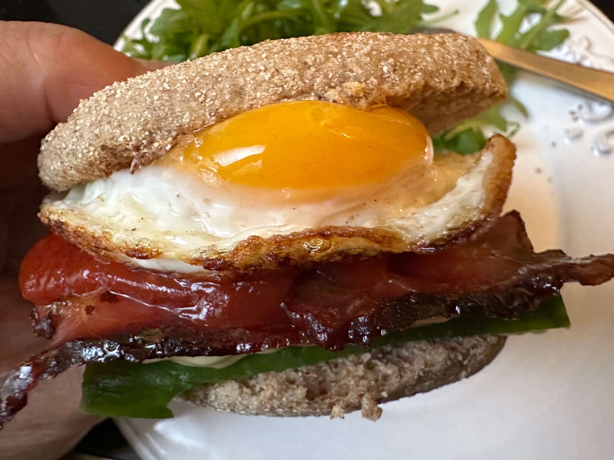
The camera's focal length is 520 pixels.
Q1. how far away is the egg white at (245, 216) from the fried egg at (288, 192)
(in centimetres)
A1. 1.0

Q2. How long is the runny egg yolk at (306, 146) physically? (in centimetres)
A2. 4.9

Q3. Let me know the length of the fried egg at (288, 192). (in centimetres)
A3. 8.8

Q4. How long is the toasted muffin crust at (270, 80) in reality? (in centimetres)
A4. 8.3

